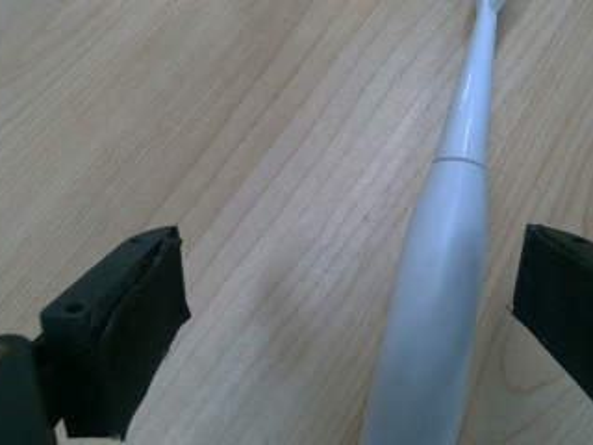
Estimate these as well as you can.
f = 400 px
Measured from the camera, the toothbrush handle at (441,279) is 11 centimetres away.
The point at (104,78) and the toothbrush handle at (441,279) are 16 centimetres apart.
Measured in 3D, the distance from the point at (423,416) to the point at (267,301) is 6 centimetres.
